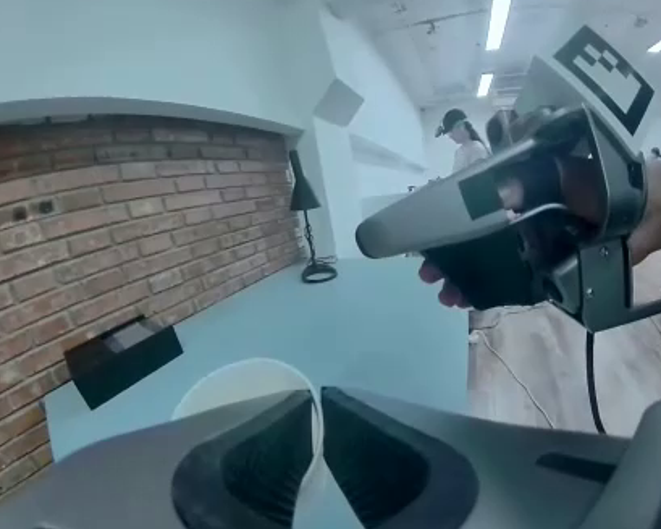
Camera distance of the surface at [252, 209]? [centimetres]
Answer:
102.5cm
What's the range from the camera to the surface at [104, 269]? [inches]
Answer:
20.2in
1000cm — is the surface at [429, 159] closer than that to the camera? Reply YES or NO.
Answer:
YES
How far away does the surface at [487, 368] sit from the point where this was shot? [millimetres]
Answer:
1317mm
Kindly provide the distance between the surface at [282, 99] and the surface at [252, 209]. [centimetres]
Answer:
53.4cm
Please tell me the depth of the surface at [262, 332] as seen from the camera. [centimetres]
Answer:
60.4cm
